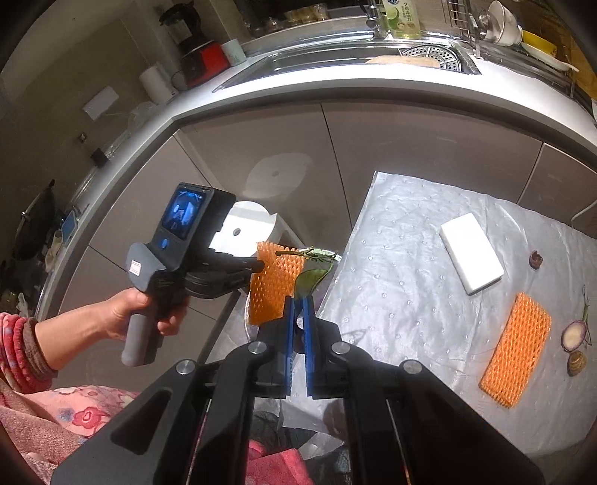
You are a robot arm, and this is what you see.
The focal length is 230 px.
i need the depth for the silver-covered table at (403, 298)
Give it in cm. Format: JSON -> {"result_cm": 25.9}
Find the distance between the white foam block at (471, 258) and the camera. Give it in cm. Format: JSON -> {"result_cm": 23.2}
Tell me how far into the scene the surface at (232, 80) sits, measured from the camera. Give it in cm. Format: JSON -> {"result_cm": 60.6}
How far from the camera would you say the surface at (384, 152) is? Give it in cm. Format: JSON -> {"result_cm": 43.2}
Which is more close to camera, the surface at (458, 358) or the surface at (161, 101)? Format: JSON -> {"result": "surface at (458, 358)"}
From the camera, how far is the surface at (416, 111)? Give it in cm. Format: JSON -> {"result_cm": 31.6}
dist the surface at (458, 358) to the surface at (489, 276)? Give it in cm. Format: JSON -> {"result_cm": 10.7}
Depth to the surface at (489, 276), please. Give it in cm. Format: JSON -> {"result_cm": 21.0}
